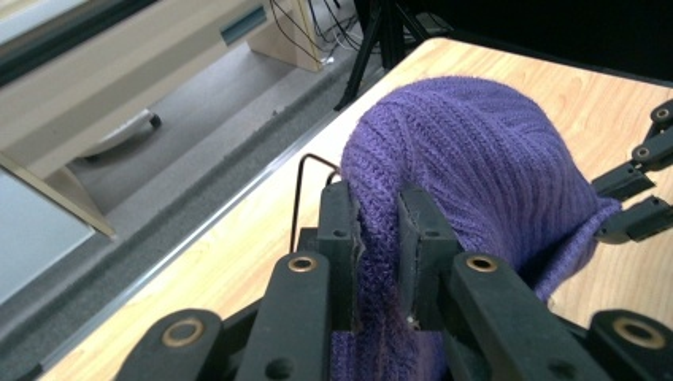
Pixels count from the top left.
### Which is the closer of the two, the spot at pixel <251, 130> or the spot at pixel <62, 129>? Return JSON.
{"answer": "spot at pixel <62, 129>"}

### What's the distance between the spot at pixel <5, 146> and the spot at pixel <251, 130>? In inches, please. Return JSON.
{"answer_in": 31.2}

### Can you measure the spot at pixel <62, 129> to the spot at pixel <345, 319>? In inches, please. Return JSON.
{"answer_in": 51.9}

### quick check: the spot at pixel <345, 319> or the spot at pixel <199, 145> closer to cam? Return JSON.
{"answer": "spot at pixel <345, 319>"}

